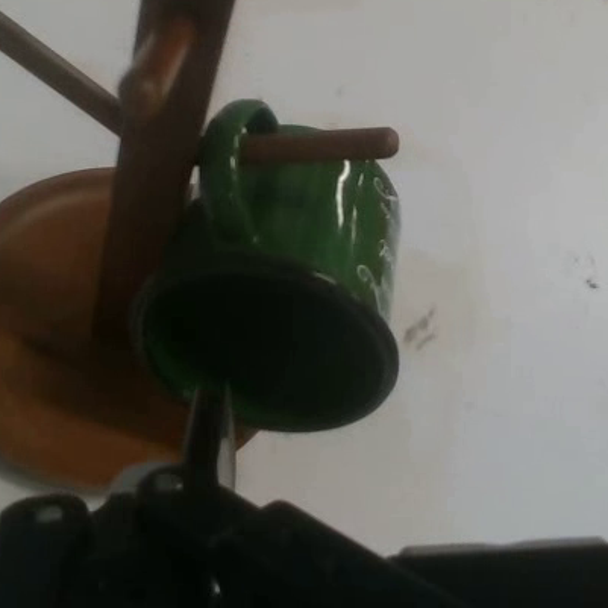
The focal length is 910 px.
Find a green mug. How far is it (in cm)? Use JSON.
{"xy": [266, 300], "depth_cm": 33.9}
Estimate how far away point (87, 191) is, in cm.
39.9
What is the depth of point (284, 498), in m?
0.378
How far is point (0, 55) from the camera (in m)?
0.462
